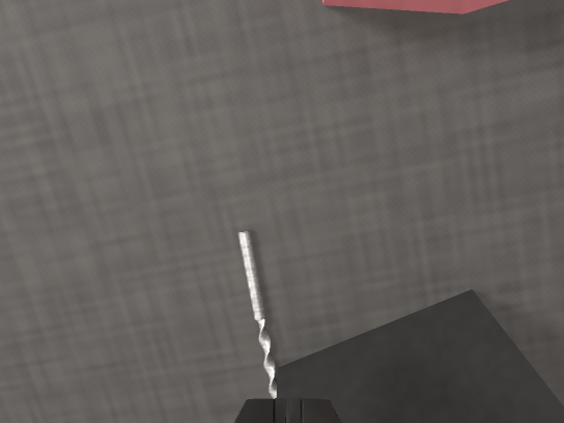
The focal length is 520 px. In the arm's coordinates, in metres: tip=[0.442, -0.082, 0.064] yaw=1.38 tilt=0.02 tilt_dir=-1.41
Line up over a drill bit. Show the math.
Drill bit: at (257, 305)
Where the gripper would land: (291, 282)
Error right in the picture ≈ -0.009 m
Error up in the picture ≈ -0.006 m
Picture right, in the arm's axes = (cos(yaw), sin(yaw)) = (cos(1.38), sin(1.38)) = (0.190, 0.982)
Picture up, in the arm's axes = (-sin(yaw), cos(yaw)) = (-0.982, 0.190)
Move = error right × picture right + error up × picture up = -0.009 × (0.190, 0.982) + (-0.006) × (-0.982, 0.190) = (0.004, -0.010) m
Target = tip + move = (0.442, -0.082) + (0.004, -0.010) = (0.446, -0.092) m
Distance to move = √(0.004² + (-0.010)²) = 0.011 m
Lined up before moving (within 0.02 m)? 0.011 < 0.02, so yes
